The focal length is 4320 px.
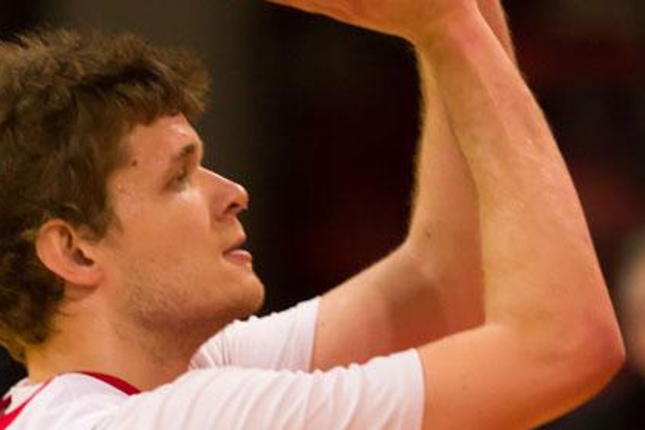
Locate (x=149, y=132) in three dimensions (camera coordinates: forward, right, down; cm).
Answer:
(610, -24, -12)

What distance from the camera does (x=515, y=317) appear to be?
5.62m

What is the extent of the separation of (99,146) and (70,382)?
1.10ft

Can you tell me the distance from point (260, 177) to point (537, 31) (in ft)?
4.68

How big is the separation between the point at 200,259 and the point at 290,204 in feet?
45.3

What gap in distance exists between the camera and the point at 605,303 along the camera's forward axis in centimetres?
568

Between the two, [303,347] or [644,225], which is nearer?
[303,347]

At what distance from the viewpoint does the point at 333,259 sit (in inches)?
756

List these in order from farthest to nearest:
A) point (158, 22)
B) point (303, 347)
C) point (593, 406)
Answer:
point (158, 22) > point (593, 406) > point (303, 347)

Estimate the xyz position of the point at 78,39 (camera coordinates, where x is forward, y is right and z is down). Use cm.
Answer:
(626, -35, -25)

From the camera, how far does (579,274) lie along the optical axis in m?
5.63

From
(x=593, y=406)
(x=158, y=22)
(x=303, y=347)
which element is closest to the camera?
(x=303, y=347)

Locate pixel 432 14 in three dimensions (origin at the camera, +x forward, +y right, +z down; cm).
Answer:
(578, 15, -27)

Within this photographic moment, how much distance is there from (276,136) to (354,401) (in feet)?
47.2

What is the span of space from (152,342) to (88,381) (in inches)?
4.6

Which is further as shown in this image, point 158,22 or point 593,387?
point 158,22

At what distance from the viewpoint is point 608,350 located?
5.65 metres

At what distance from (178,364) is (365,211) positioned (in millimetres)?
13225

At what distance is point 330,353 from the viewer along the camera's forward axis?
6715 mm

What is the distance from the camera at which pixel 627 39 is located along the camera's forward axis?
19628mm

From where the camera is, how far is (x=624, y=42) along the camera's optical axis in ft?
64.2

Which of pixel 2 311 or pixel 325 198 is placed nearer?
pixel 2 311

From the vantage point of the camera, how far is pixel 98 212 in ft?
19.8
